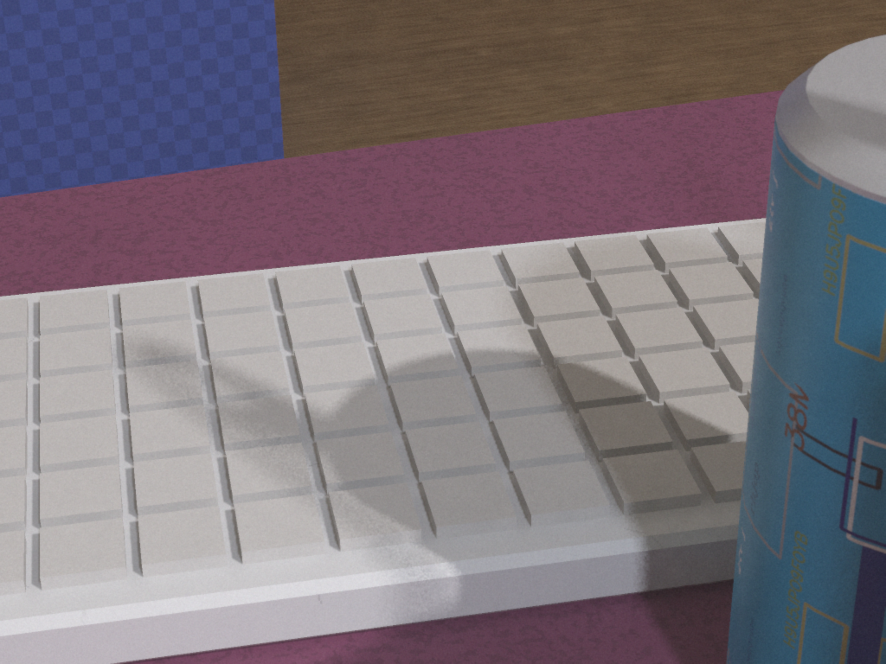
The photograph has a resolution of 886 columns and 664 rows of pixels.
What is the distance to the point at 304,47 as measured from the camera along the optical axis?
2728 millimetres

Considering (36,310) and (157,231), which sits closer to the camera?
(36,310)

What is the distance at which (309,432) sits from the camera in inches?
15.02

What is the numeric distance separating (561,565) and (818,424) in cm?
9.1

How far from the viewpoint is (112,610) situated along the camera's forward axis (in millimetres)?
332

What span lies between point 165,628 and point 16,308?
11.9cm

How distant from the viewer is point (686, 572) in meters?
0.352

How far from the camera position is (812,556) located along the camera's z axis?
0.277 meters

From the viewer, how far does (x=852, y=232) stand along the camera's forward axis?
0.814 feet

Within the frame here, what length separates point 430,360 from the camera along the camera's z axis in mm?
401

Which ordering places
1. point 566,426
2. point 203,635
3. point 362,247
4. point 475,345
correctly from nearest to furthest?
point 203,635 < point 566,426 < point 475,345 < point 362,247

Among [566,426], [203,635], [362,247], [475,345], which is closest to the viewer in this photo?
[203,635]

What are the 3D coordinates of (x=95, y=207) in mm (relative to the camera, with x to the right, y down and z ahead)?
(-99, -35, 508)

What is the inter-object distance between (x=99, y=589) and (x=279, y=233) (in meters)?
0.175

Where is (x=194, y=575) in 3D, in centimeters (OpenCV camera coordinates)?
(-4.7, 4.7, 34.0)

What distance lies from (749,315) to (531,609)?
103 millimetres

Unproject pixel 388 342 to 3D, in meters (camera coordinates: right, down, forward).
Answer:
(-0.012, 0.002, 0.408)

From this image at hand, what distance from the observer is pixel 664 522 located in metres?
0.352

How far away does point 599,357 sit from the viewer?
404 mm

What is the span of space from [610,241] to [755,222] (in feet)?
0.139

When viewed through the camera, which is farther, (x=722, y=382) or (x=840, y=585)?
(x=722, y=382)

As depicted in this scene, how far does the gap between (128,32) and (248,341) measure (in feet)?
6.160
